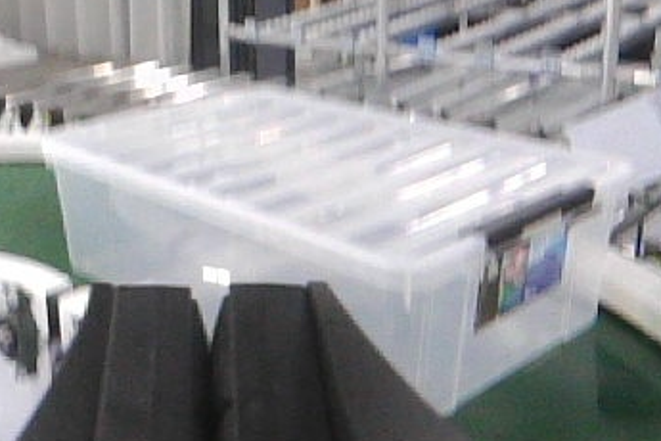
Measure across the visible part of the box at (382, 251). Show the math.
True size: about 61.1 cm
Opposite edges: (58, 177), (595, 301)
Size in pixels = sqrt((595 - 58)^2 + (301 - 177)^2) = 551 px
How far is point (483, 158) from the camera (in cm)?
105.8
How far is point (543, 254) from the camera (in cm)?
88.5
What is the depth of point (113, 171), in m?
1.059
